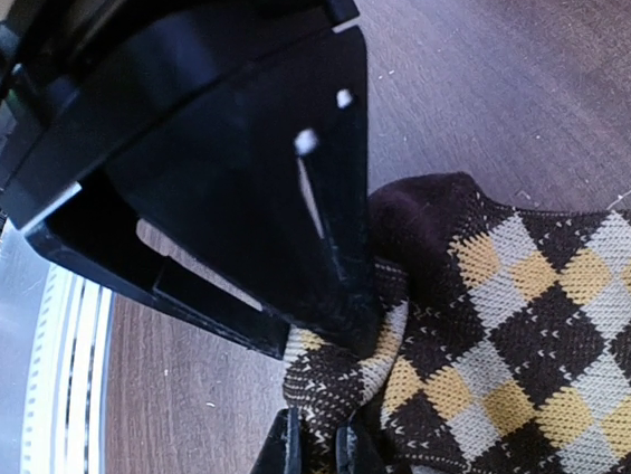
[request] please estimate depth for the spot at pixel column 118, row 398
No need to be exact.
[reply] 16 centimetres
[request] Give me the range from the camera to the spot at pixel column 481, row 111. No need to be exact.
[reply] 12 centimetres
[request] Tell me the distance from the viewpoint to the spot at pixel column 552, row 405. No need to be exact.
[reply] 7 centimetres
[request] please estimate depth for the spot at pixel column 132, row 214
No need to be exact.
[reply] 8 centimetres
